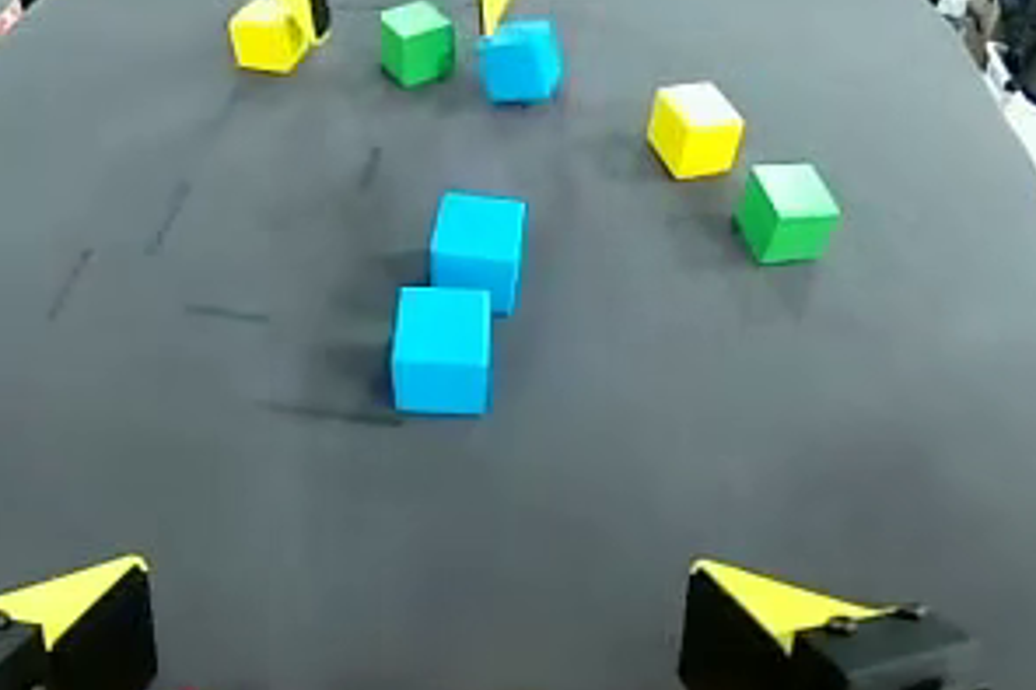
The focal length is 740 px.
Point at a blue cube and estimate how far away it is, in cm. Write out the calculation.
Pixel: (439, 355)
Edge pixels: (441, 288), (441, 411)
Size in pixels = 411 - 288 = 123 px
Real size: about 4.0 cm
Distance from the camera = focal length * real size / size in pixels = 740 * 4.0 / 123 = 24.1 cm
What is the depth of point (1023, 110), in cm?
122.7
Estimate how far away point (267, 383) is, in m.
0.257
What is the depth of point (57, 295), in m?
0.287
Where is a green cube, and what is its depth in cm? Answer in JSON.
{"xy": [789, 215], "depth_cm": 25.8}
